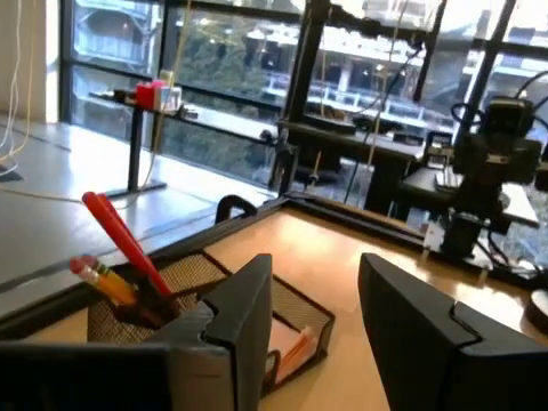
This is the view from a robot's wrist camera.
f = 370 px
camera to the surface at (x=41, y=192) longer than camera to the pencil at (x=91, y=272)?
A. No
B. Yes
B
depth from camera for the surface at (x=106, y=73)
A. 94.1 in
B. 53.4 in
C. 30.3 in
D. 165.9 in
D
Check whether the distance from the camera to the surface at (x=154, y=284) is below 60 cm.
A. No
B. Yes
B
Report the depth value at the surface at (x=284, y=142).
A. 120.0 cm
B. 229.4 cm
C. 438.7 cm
A
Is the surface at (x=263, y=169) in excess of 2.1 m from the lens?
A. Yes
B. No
A
